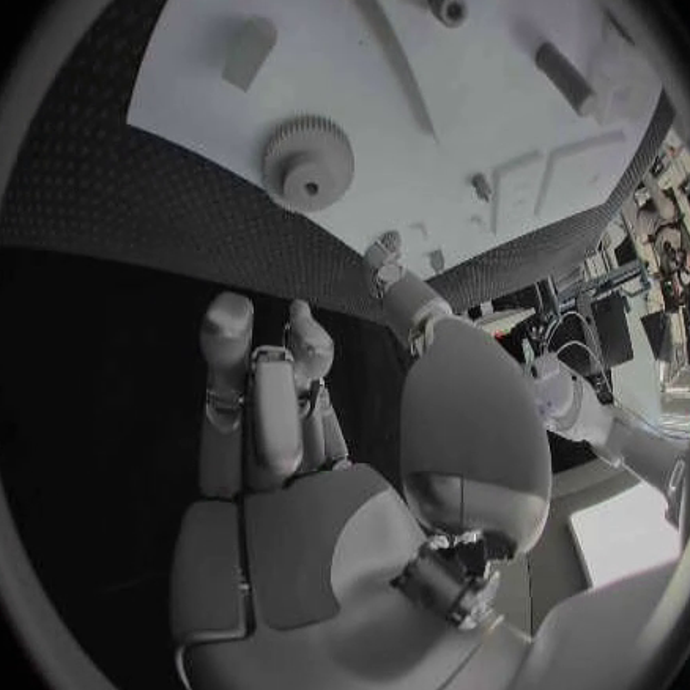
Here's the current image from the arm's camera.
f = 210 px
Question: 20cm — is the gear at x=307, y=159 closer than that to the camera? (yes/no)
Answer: yes

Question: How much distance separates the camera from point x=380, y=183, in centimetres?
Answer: 15.0cm

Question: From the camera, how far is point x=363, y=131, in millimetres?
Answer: 108mm

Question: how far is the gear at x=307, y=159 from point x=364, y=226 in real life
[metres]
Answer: 0.102m

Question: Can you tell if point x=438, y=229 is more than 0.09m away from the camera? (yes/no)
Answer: yes

